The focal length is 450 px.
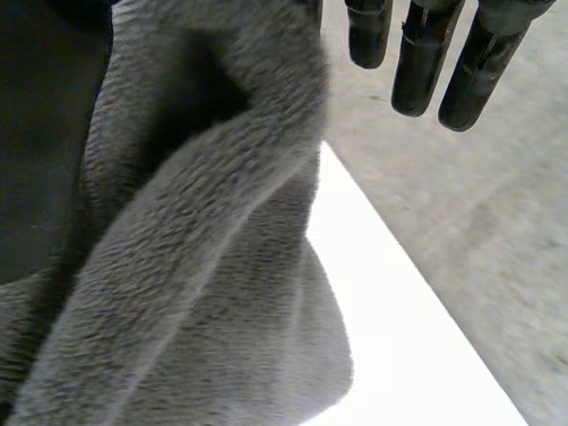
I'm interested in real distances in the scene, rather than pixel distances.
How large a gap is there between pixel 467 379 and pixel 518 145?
29.1 cm

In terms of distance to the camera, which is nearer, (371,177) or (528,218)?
(528,218)

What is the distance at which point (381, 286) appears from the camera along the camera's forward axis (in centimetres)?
53.5

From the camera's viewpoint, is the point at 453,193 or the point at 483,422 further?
the point at 453,193

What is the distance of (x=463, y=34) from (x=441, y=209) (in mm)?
236

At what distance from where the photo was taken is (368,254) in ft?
1.845

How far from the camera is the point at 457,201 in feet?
1.951

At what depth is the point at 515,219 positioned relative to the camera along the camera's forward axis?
1.812ft

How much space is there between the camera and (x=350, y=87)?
69.7cm

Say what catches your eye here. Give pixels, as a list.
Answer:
- towel [194, 295]

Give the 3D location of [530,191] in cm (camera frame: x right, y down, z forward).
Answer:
(30.1, -2.6, 54.5)

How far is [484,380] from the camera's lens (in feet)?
1.756

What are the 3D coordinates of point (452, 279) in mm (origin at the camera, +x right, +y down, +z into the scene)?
(224, 89, 594)

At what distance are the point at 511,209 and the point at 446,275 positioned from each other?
0.386ft

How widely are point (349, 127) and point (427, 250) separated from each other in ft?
0.731

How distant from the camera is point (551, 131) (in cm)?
53.4

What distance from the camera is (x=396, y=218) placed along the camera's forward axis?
2.108 feet
